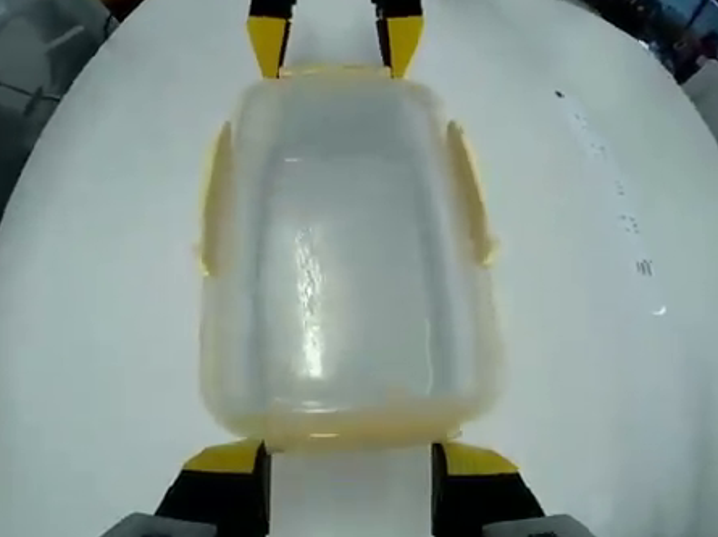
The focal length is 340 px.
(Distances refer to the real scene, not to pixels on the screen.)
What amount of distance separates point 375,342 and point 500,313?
0.09m

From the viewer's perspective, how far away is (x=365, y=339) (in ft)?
0.54

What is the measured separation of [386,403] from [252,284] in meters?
0.10

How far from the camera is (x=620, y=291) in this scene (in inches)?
8.36

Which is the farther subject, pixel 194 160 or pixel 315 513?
pixel 194 160

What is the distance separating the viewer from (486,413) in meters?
0.17

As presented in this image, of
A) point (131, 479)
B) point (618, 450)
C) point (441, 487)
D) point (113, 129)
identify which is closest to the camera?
point (441, 487)

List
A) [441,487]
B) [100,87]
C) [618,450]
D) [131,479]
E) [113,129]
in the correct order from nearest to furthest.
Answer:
1. [441,487]
2. [131,479]
3. [618,450]
4. [113,129]
5. [100,87]

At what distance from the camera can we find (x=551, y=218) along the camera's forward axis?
22.8 cm

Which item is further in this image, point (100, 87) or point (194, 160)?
point (100, 87)

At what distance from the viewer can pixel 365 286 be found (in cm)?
17.7

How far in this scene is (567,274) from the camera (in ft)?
0.69

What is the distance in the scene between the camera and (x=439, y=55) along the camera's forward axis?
29.8 cm

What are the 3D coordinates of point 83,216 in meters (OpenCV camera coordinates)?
(-0.210, -0.045, 0.197)

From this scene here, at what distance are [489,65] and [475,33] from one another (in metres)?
0.08

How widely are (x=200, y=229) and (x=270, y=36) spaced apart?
12.5 centimetres

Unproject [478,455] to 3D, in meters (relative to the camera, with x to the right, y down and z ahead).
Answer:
(0.037, 0.055, 0.087)

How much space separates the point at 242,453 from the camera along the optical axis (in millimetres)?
87

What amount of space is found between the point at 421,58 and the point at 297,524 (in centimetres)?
38.8

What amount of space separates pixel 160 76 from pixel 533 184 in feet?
1.18

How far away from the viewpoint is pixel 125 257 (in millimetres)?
189

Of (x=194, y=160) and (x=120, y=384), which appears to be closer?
(x=120, y=384)

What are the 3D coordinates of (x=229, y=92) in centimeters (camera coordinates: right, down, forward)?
(-10.9, -15.4, 25.2)
